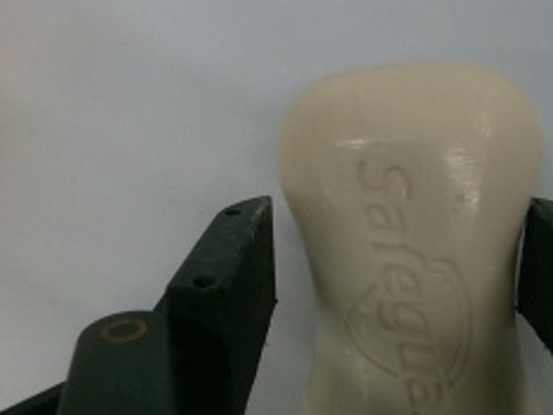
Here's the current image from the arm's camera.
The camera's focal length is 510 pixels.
3D dist the cream soap bar at pixel (420, 310) to the spot at (278, 114) (metres):
0.06
3D dist the spot at (90, 178) to the spot at (31, 411) (metres):
0.07
3D dist the spot at (116, 36) to the spot at (267, 126) (metres):
0.04
3D dist the spot at (384, 194) to the spot at (90, 1) (metres):
0.09
